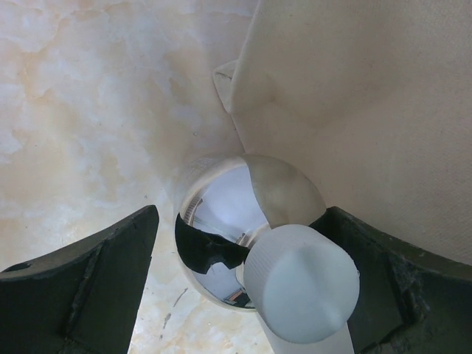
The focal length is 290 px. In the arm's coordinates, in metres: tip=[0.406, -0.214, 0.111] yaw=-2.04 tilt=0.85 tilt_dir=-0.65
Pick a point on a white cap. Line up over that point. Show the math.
White cap: pixel (300, 276)
Going straight down, the gripper lands at: (241, 214)
Offset right in the picture ≈ 0.001 m
Offset up in the picture ≈ -0.005 m
Picture right, in the arm's axes = (cos(yaw), sin(yaw)) = (cos(-2.04), sin(-2.04)) = (-0.452, -0.892)
Picture up, in the arm's axes = (-sin(yaw), cos(yaw)) = (0.892, -0.452)
Move = offset right * picture right + offset up * picture up = 0.001 * (-0.452, -0.892) + (-0.005) * (0.892, -0.452) = (-0.005, 0.001) m
Target = tip + move = (0.406, -0.214) + (-0.005, 0.001) = (0.401, -0.213) m
Distance to move = sqrt((-0.005)^2 + 0.001^2) = 0.005 m
Already lined up (within 0.02 m)? 0.005 < 0.02, so yes
